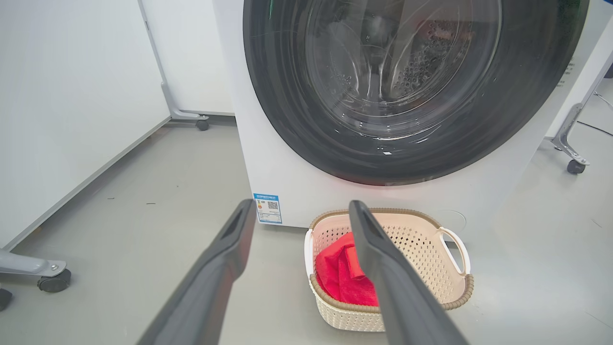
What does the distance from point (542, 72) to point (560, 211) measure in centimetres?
68.4

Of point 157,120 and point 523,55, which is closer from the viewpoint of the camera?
point 523,55

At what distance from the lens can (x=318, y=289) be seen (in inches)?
14.28

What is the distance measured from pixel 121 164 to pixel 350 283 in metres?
1.012

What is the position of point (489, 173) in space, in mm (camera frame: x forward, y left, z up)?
(452, -355, 27)

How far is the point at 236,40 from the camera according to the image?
0.370 m

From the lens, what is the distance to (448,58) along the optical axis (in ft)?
1.197

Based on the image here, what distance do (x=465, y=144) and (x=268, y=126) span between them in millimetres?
349

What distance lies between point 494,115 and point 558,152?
107.0 cm

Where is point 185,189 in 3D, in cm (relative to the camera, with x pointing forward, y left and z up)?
(79.9, 42.3, -0.8)

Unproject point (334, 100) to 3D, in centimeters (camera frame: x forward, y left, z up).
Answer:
(43.6, -4.8, 16.1)

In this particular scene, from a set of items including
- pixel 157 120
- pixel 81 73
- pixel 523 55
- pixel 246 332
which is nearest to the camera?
pixel 523 55

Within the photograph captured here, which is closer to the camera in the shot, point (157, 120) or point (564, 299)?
point (564, 299)

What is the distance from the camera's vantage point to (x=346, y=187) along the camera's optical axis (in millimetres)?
522

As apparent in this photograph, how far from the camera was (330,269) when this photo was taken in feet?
1.508

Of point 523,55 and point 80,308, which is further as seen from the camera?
point 80,308

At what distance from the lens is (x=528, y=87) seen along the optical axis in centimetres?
31.8

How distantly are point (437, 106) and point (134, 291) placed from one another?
0.733 m

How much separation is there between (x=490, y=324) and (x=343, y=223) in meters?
0.357

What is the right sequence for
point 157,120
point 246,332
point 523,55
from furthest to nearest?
1. point 157,120
2. point 246,332
3. point 523,55

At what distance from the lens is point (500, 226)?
66.9cm

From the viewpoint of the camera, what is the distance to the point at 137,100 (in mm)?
883

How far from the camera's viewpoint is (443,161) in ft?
1.335
